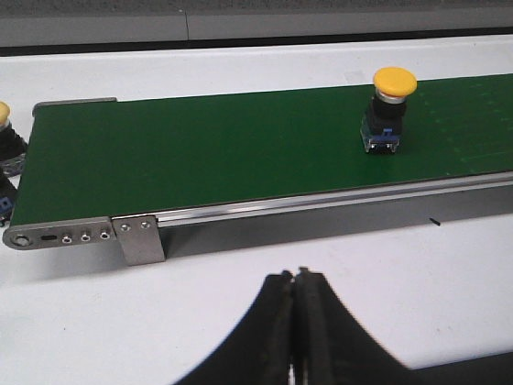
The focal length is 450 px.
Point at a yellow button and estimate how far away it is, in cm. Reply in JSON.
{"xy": [394, 82], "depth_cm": 38.3}
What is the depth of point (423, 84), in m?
0.51
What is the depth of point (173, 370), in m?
0.36
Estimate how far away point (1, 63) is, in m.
0.59
